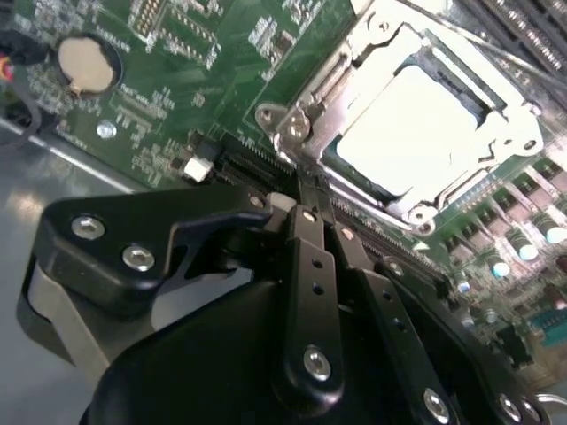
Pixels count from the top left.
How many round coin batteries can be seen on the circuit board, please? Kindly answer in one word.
One
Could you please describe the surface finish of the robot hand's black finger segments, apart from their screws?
Smooth and plain black
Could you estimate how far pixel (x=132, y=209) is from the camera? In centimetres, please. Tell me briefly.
The distance between the lens and pixel (x=132, y=209) is 8.1 cm.
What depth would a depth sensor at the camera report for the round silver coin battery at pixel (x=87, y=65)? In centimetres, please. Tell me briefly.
Measured from the camera, the round silver coin battery at pixel (x=87, y=65) is 12.9 cm away.
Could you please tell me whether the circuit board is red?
No, it's green.
